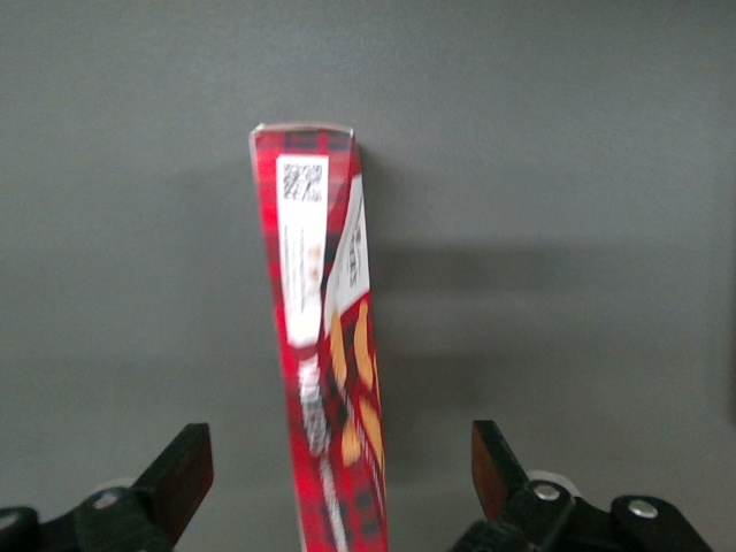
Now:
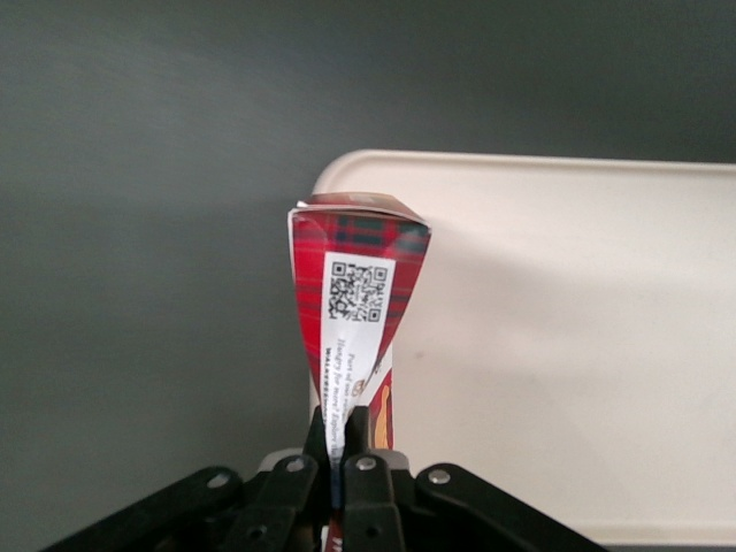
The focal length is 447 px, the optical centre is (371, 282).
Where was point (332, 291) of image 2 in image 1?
moved
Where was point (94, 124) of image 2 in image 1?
[537, 57]
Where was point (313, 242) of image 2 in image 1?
moved
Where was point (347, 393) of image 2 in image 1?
moved
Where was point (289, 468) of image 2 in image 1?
on the gripper
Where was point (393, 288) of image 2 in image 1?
moved
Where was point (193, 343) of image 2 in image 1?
[630, 271]
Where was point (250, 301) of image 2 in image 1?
[688, 218]
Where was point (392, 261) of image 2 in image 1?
moved
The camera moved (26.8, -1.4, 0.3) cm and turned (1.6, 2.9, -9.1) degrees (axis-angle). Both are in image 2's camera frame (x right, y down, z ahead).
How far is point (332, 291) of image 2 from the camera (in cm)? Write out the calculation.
Same point in image 1: it moved, so can't triangulate
Depth ≈ 12.9 cm
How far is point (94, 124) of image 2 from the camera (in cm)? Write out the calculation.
Same point in image 1: (537, 57)
Lens distortion: small
Corrected for the turn = (537, 57) rotated by (-1.6, -2.9, 9.1) degrees = (541, 103)
Shift in x = 541 - 94 = 447 px
Pixels from centre = 541 - 371 = 170 px
Depth = (focal length * move right - pixels from centre * move ahead) / shift = (447 * 26.8 - 170 * 0.3) / 447 = (11979.6 - 51) / 447 = 11928.6 / 447 = 26.7 cm
